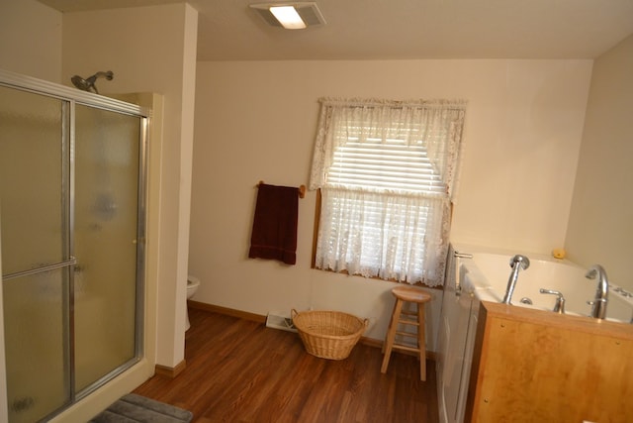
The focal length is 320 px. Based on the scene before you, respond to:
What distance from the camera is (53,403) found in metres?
1.58

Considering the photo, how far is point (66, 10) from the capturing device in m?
2.04

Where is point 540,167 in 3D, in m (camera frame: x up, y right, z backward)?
(0.31, 1.58, -2.29)

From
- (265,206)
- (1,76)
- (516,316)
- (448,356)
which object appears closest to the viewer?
(516,316)

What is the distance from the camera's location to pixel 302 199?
273 cm

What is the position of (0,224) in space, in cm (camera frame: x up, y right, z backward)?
(-5, -127, -130)

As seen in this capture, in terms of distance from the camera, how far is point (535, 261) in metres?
2.14

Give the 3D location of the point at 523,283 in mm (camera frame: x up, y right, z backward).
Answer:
(-482, 1384, -2160)

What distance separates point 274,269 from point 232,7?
77.2 inches

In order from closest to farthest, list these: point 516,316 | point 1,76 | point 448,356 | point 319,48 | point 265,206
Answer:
point 516,316 → point 1,76 → point 448,356 → point 319,48 → point 265,206

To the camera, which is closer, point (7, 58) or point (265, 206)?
point (7, 58)

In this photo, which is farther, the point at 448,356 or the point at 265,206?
the point at 265,206

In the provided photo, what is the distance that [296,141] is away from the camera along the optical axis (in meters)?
2.71

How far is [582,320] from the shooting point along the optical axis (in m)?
1.04

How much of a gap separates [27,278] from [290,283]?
5.82ft

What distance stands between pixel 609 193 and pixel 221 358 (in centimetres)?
267

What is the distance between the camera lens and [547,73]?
222 cm

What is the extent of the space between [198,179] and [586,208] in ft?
9.75

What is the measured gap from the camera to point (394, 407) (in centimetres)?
194

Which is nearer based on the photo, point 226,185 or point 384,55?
point 384,55

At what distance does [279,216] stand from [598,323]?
2131 mm

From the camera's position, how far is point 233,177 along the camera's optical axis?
9.46 ft

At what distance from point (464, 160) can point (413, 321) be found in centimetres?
126
